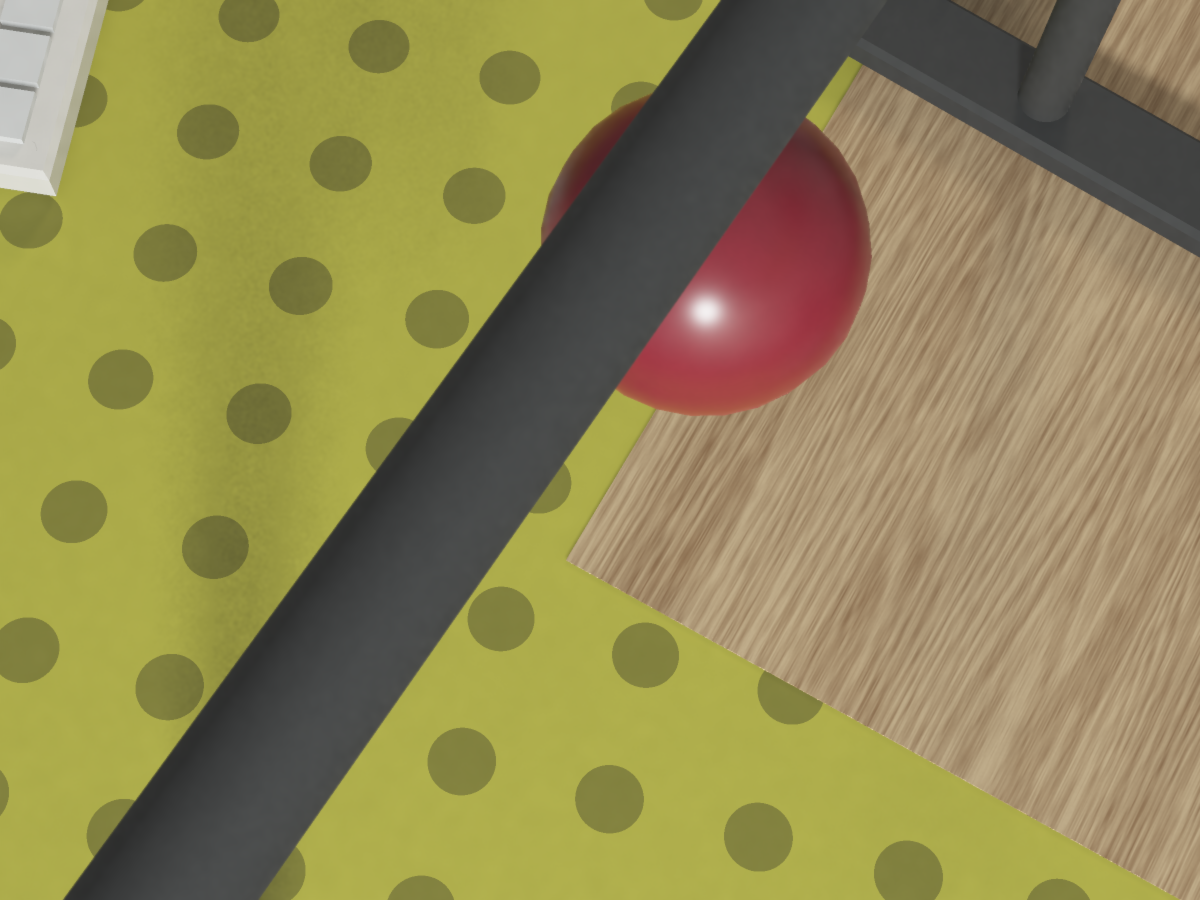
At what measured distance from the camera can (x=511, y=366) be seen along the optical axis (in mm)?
229

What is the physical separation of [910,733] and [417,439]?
395 mm

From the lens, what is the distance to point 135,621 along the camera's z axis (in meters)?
0.605

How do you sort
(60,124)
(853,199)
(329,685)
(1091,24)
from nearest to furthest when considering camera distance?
1. (329,685)
2. (853,199)
3. (1091,24)
4. (60,124)

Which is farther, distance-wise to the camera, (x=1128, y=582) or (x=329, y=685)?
(x=1128, y=582)

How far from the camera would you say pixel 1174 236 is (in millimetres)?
649

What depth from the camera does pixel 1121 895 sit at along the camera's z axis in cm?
58.8

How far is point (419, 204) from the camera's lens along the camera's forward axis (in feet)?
2.138

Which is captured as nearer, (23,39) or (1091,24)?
(1091,24)

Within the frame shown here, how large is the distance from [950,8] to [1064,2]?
0.229 feet

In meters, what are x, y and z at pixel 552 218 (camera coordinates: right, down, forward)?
(-0.006, -0.029, 0.274)

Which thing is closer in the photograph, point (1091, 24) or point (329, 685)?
point (329, 685)

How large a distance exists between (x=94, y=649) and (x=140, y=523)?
38mm

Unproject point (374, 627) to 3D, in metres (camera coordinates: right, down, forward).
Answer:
(-0.023, 0.018, 0.220)

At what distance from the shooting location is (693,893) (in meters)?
0.585

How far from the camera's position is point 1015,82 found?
65.8 centimetres

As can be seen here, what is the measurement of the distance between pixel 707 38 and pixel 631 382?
0.048 meters

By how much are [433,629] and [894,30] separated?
47.4cm

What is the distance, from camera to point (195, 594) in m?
0.609

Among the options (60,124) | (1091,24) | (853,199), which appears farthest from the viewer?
(60,124)

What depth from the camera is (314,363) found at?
2.078 feet

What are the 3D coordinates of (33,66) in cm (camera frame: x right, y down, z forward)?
(-16.8, -11.4, 64.4)

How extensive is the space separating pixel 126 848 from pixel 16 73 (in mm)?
474
